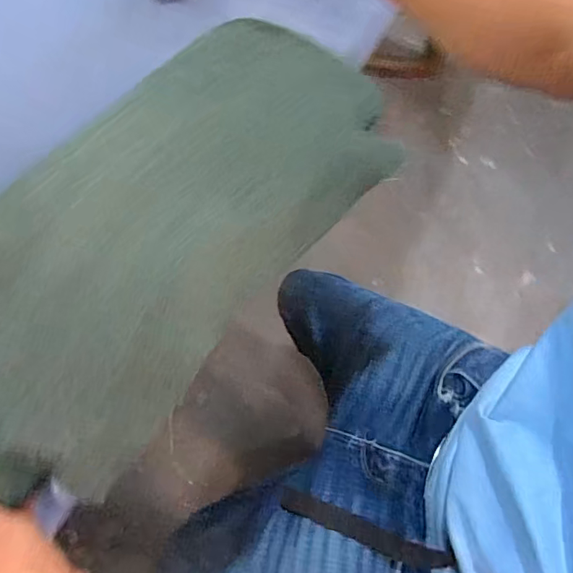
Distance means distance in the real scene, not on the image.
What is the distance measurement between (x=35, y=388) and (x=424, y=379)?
1.396 ft

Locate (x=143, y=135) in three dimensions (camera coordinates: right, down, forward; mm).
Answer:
(-124, -132, 396)

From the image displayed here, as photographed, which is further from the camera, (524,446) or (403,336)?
(403,336)

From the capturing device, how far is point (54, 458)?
310mm

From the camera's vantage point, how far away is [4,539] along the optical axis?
0.859 feet

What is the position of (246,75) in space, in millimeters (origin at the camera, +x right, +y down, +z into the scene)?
(-36, -192, 411)

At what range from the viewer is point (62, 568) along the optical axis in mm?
270

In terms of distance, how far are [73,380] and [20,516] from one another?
82 mm

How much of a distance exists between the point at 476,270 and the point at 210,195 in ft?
3.31

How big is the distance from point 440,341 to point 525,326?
0.62 meters

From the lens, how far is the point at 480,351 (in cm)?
58.5

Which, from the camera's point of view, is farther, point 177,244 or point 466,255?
point 466,255

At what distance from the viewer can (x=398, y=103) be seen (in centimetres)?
131.5

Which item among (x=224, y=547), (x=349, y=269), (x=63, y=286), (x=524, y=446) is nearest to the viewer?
(x=63, y=286)

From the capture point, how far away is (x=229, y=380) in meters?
1.09

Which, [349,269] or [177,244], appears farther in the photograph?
[349,269]

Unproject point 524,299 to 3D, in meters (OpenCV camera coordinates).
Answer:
(0.575, 0.029, 1.148)

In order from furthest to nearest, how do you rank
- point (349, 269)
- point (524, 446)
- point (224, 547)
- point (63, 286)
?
point (349, 269), point (224, 547), point (524, 446), point (63, 286)

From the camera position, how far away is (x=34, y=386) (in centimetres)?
31.5

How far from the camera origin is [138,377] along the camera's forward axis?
13.00 inches

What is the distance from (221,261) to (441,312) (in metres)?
0.89

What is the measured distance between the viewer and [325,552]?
53.6 centimetres

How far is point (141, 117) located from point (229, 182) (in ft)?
0.34
